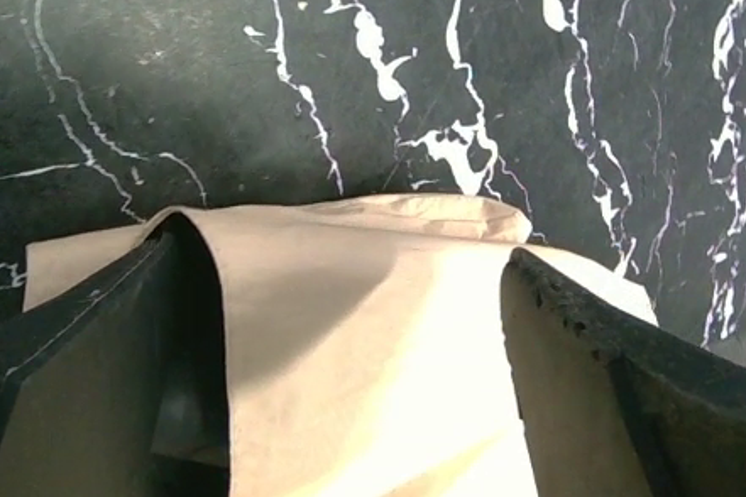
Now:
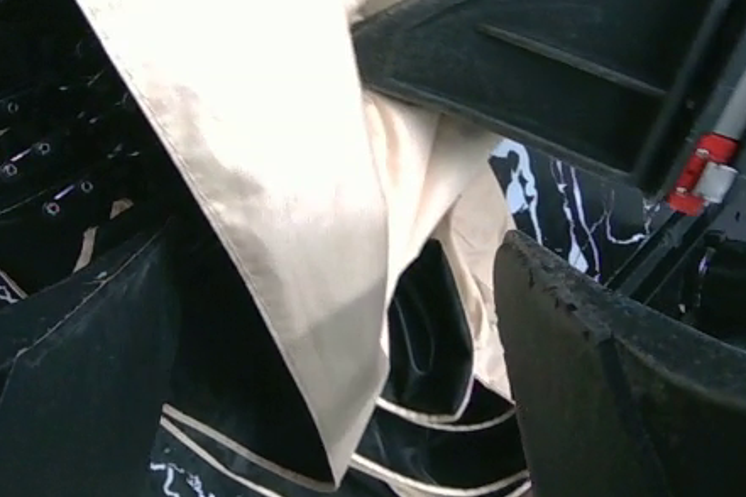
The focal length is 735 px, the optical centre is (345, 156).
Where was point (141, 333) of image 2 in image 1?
on the gripper
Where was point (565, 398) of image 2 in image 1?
on the gripper
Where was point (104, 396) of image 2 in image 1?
on the gripper
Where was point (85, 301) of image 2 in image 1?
on the gripper
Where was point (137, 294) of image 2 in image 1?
on the gripper
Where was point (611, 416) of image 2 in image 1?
on the gripper
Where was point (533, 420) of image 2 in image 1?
on the gripper
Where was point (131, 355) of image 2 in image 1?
on the gripper
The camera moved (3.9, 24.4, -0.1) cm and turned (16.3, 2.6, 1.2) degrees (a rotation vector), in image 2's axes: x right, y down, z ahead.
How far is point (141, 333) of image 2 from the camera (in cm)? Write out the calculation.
Match in image 1: it moves with the camera, so can't triangulate
Depth by eye ≈ 12.0 cm
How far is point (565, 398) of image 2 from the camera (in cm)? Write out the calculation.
Match in image 1: it moves with the camera, so can't triangulate
Depth by eye ≈ 10.0 cm
